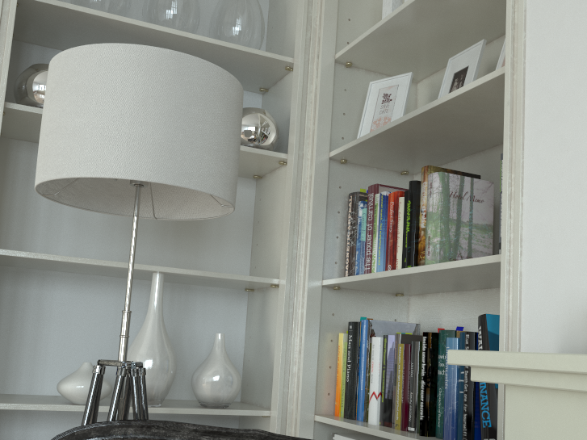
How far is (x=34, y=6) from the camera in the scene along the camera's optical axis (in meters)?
2.11

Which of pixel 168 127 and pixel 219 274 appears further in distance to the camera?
pixel 219 274

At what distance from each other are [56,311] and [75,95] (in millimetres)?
1071

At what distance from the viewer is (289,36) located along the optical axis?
8.26ft

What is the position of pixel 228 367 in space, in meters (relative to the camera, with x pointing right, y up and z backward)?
(-0.19, -0.45, -2.14)

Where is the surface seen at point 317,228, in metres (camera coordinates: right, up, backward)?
(0.08, -0.03, -2.22)

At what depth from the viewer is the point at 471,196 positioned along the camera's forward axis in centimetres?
189

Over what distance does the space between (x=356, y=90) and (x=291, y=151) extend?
12.2 inches

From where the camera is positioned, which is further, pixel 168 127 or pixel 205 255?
pixel 205 255

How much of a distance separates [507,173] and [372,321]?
0.77 metres

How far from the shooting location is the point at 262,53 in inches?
92.3

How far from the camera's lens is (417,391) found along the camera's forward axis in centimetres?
180

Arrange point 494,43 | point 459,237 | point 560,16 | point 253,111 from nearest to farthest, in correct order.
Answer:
point 560,16
point 459,237
point 494,43
point 253,111

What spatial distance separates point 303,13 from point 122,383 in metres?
1.42

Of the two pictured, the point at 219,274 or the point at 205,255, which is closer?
the point at 219,274

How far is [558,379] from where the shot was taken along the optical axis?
3.13 feet

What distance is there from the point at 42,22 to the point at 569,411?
6.20 ft

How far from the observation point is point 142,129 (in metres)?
1.38

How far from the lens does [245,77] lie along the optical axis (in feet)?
8.32

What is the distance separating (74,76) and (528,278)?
956 millimetres

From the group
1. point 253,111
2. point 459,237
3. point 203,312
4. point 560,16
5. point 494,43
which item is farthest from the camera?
point 203,312

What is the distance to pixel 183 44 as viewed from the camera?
7.55ft

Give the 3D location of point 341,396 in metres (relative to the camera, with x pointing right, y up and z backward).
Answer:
(0.15, -0.53, -2.13)
